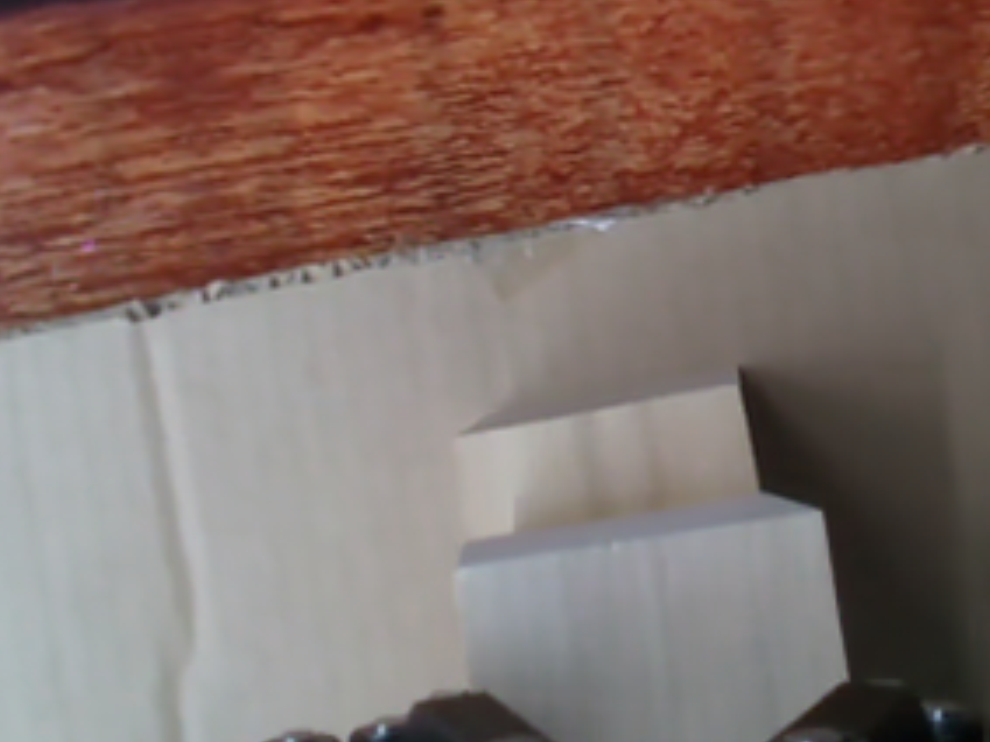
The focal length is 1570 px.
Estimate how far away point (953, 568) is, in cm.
36.9
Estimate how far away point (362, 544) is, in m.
0.37
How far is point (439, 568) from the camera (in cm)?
37.0
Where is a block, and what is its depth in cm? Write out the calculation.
Location: (578, 463)
Edge pixels: (464, 482), (746, 433)
Apparent size = √((746 − 464)² + (482 − 433)²) = 286 px
Real size ≈ 5.6 cm
Distance from the camera = focal length × real size / apparent size = 1570 × 5.6 / 286 = 30.7 cm
